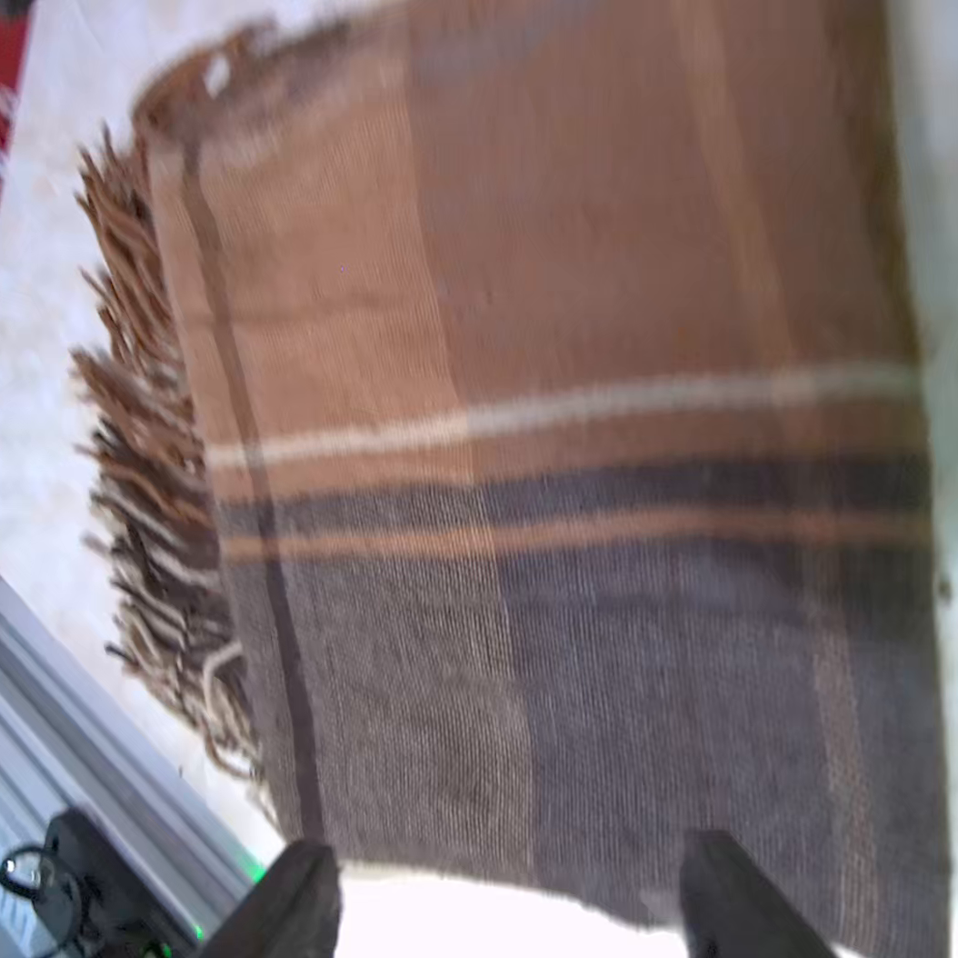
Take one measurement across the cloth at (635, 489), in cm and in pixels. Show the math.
Real size: about 21.2 cm
Edge pixels: (217, 532), (928, 460)
Size in the image = sqrt((928 - 217)^2 + (532 - 460)^2) = 715 px
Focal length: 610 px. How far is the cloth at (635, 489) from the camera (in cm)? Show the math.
Distance = focal length * real size / size in the image = 610 * 21.2 / 715 = 18.1 cm
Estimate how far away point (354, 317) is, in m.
0.19
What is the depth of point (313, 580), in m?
0.21
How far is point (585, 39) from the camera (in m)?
0.16
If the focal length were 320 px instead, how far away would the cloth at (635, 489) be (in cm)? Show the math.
Distance = focal length * real size / size in the image = 320 * 21.2 / 715 = 9.5 cm
